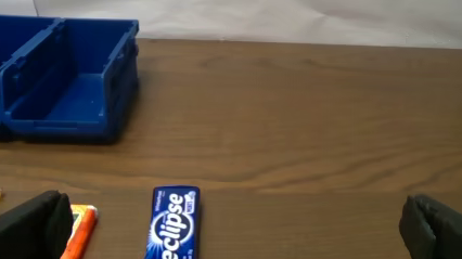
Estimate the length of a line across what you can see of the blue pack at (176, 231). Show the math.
Physical size ≈ 3.6 cm
Edges: (149, 230), (198, 232)
Size in the image = √((198 − 149)² + (232 − 230)²) = 49 px
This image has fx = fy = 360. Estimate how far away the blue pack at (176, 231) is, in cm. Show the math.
Depth = focal length × physical size ÷ size in the image = 360 × 3.6 ÷ 49 = 26.4 cm
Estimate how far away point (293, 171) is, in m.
0.356
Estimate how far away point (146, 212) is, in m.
0.300
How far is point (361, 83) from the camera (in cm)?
52.7
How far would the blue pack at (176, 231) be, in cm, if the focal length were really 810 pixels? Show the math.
Depth = focal length × physical size ÷ size in the image = 810 × 3.6 ÷ 49 = 59.5 cm
